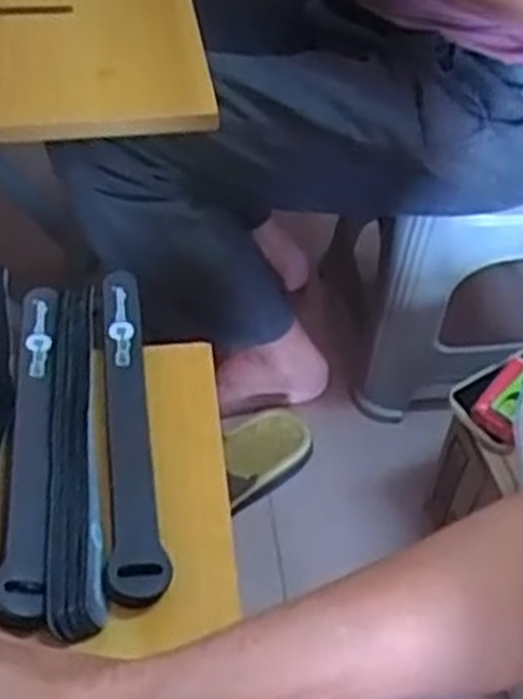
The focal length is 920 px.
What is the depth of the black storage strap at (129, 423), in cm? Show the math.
Edges: (134, 278), (140, 607)
Real size ≈ 16.4 cm
Size in pixels = √((140 - 134)² + (607 - 278)²) = 329 px
Distance from the camera = focal length · real size / size in pixels = 920 · 16.4 / 329 = 45.9 cm
